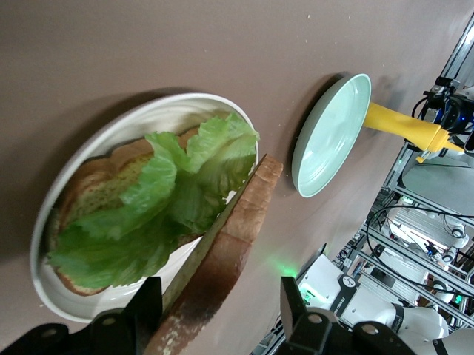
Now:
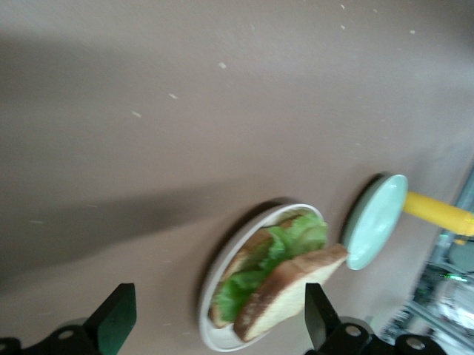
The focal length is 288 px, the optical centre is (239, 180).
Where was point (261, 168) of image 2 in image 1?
[121, 21]
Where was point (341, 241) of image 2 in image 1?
[290, 164]
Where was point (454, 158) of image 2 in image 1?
[421, 71]
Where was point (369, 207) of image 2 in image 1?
[325, 120]
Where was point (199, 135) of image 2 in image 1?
out of view
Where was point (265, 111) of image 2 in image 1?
out of view
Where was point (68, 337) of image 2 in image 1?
on the gripper
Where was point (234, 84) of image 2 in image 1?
out of view
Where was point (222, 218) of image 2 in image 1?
[50, 116]
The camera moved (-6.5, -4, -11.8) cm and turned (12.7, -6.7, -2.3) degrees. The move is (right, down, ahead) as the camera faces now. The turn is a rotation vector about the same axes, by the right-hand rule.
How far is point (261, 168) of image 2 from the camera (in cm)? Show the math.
Same point in image 1: (121, 21)
Lens distortion: small
Corrected for the turn = (121, 21) rotated by (-12.7, 6.7, 2.3) degrees = (172, 97)
Shift in x = 172 − 261 = -89 px
Pixels from centre = 172 − 239 = -67 px
Depth = (focal length × move right − pixels from centre × move ahead) ÷ shift = (288 × (-6.5) − (-67) × (-11.8)) ÷ (-89) = (-1872 − 790.6) ÷ (-89) = -2662.6 ÷ (-89) = 29.9 cm
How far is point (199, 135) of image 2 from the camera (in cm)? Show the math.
Same point in image 1: out of view, so can't triangulate
Depth ≈ 23.0 cm
